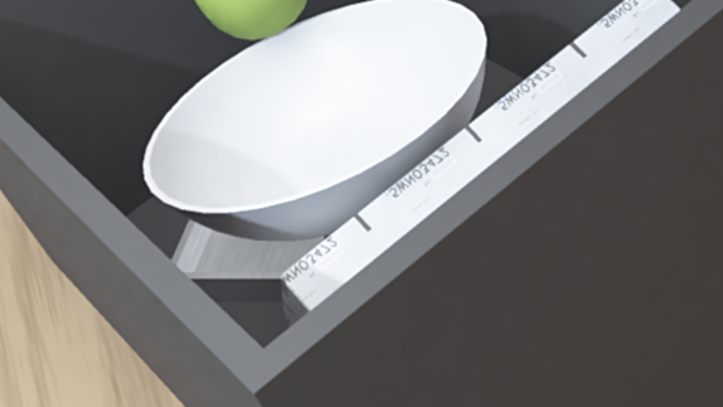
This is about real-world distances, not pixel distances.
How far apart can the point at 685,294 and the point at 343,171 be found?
0.603 feet

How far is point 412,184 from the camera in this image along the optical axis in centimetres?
54.7

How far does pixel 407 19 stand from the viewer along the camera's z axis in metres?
0.66

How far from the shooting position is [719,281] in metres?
0.55

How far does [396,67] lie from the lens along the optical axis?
2.199ft

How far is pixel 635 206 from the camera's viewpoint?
1.608 ft

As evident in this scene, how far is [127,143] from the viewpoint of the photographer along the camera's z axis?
0.82 meters

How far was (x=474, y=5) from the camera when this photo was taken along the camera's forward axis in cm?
80.3

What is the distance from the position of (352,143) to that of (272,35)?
0.07m

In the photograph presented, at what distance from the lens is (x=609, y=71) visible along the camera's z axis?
46.4 centimetres

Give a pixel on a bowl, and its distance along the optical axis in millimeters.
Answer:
(319, 119), 681 millimeters

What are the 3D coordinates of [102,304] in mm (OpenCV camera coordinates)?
(-141, 55, 715)

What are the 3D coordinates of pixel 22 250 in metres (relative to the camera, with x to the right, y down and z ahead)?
(-0.222, 0.030, 0.856)

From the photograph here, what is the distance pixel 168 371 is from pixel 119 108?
0.715 feet

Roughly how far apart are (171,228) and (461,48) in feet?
0.88
